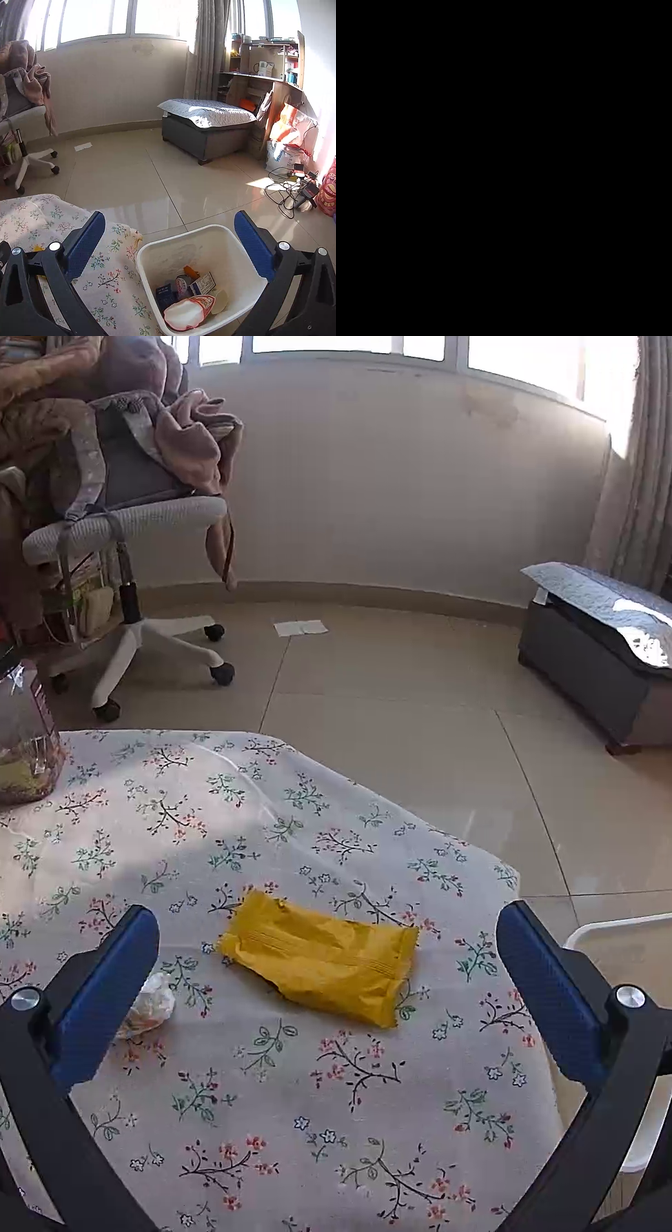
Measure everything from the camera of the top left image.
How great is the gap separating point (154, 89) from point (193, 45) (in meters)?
0.642

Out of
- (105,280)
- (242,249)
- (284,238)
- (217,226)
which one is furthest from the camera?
(284,238)

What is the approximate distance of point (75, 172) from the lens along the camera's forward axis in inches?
38.86

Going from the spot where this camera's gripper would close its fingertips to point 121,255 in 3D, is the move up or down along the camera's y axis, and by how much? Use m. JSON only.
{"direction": "down", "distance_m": 0.142}

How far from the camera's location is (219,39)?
122.0cm

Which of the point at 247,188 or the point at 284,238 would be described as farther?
the point at 247,188

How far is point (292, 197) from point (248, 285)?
0.833 m

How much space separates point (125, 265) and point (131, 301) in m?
0.083

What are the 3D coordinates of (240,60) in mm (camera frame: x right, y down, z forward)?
(854, -1278, 1443)

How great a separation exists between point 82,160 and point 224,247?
1.152 metres

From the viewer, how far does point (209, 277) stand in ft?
1.284

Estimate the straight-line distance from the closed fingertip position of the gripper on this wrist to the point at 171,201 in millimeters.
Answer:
680

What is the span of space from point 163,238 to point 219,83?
1.605 metres

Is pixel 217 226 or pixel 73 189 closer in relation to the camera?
pixel 217 226

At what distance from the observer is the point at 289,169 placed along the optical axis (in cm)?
94.2

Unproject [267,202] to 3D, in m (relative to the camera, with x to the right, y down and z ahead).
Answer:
(0.567, 0.196, 0.773)

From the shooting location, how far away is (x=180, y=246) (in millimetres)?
340

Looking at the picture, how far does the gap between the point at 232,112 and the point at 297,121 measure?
0.511m

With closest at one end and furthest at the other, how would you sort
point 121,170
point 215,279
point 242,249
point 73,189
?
point 242,249 < point 215,279 < point 73,189 < point 121,170

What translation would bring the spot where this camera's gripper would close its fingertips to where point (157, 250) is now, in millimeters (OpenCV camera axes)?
(-27, 140, 180)

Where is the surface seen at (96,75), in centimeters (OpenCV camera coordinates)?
(-73.7, -94.4, 130.7)

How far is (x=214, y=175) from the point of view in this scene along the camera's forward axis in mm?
1001

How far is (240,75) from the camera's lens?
4.040ft

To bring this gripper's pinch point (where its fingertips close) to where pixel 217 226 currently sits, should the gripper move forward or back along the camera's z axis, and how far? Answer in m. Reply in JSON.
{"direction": "forward", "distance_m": 0.217}

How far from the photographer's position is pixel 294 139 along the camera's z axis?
881mm

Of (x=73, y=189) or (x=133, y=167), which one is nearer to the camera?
(x=73, y=189)

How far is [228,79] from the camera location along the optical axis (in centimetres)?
142.3
